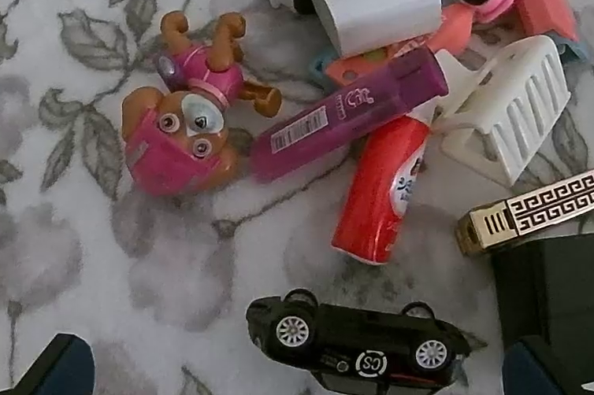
To hide the toy car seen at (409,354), which half of the photo should you cover, the left or right?
=> Right
Turning the image 90 degrees counterclockwise, in which half would the toy car land, bottom or top?
=> Top
Would the purple tube get closer to the centre if the camera's view shifted left?
=> No
If this image loads line by line from the top down, which of the purple tube or the toy car appears on screen first?
=> The purple tube
Ranked by vertical place in the image, with rank 1 nearest the top edge, which of the purple tube or the toy car has the higher-numbered rank?
=> The toy car
